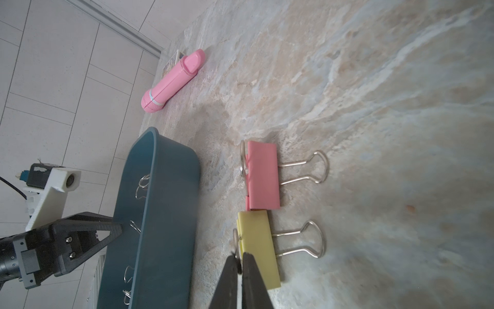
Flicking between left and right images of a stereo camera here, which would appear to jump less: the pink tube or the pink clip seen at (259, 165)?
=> the pink tube
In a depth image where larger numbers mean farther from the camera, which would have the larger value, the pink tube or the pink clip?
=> the pink tube
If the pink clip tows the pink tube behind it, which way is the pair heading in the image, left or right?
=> right
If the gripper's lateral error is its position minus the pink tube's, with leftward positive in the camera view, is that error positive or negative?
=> negative
